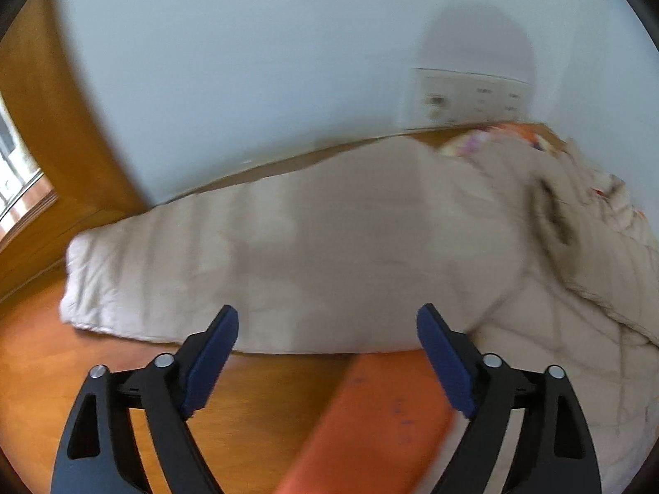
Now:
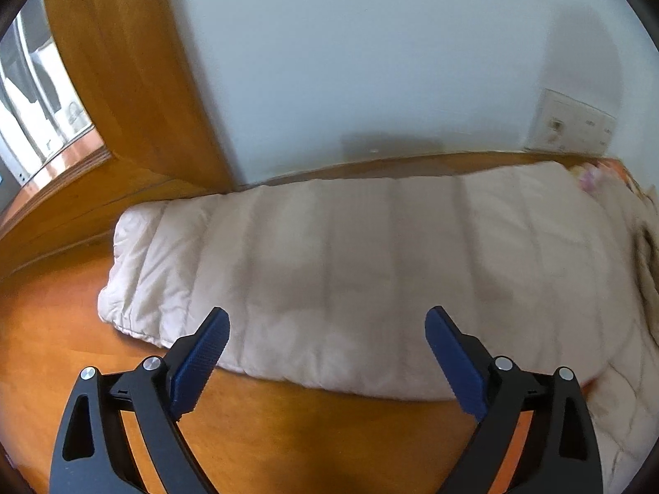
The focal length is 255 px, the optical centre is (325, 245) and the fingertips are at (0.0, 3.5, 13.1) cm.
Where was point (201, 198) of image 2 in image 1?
[124, 220]
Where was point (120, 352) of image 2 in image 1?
[78, 345]
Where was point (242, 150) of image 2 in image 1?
[147, 177]
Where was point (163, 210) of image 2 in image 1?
[97, 234]
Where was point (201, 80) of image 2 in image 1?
[102, 122]
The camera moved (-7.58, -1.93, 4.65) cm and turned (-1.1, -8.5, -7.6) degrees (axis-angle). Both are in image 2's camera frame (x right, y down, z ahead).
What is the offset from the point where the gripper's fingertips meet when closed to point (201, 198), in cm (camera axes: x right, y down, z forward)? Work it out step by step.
Match in image 1: (124, 220)
Lens distortion: too large to triangulate
Depth ≈ 20.4 cm
Right of the camera ≈ -10.9 cm
Down from the camera ≈ -4.2 cm
Offset = (right, down, depth) - fingertips = (-10.9, -4.2, 20.4) - (0.0, 3.5, 13.1) = (-10.9, -7.7, 7.3) cm
Would the fingertips close on that exact spot? no
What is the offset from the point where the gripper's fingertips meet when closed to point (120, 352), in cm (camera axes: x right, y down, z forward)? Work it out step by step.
Match in image 1: (78, 345)
Lens distortion: large, but it has little effect on this depth
Without the rotation = (78, 345) rotated by (1.1, 8.5, 7.6) degrees = (135, 301)
Parallax in y = 301 - 352 = -51 px
Pixels from centre = 301 - 245 = 56 px
Depth = (focal length × move down - pixels from centre × move ahead) / parallax = (255 × (-1.93) - 56 × 4.65) / (-51) = (-492.15 - 260.4) / (-51) = -752.55 / (-51) = 14.8 cm
Right of the camera ≈ -17.1 cm
Down from the camera ≈ 9.0 cm
Offset = (right, down, depth) - fingertips = (-17.1, 9.0, 14.8) - (0.0, 3.5, 13.1) = (-17.1, 5.5, 1.7) cm
Would the fingertips close on that exact spot? no
